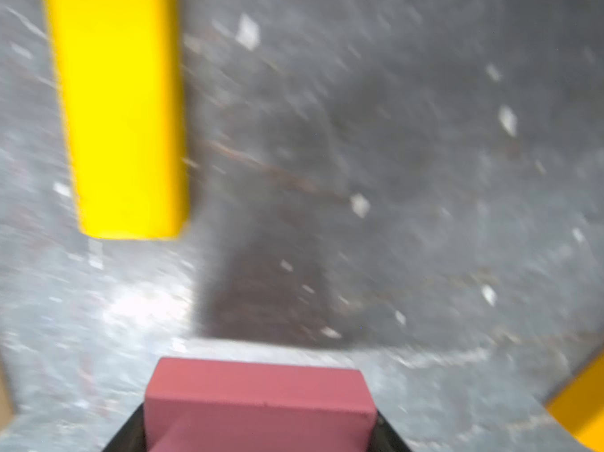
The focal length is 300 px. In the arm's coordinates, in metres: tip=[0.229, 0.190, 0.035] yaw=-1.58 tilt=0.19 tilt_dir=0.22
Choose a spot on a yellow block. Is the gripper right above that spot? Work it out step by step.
Yellow block: pixel (111, 15)
Where the gripper would land: (268, 359)
Offset right in the image ~ -0.041 m
Offset up in the image ~ 0.106 m
Image right, in the arm's axes = (cos(yaw), sin(yaw)) = (cos(-1.58), sin(-1.58)) = (-0.009, -1.000)
Image up, in the arm's axes = (-sin(yaw), cos(yaw)) = (1.000, -0.009)
Move = offset right * image right + offset up * image up = -0.041 * (-0.009, -1.000) + 0.106 * (1.000, -0.009) = (0.106, 0.040) m
Target = tip + move = (0.229, 0.190) + (0.106, 0.040) = (0.335, 0.230) m
Length of the move = sqrt(0.106**2 + 0.040**2) = 0.113 m
Lined up (within 0.02 m)? 0.113 >= 0.02, so no
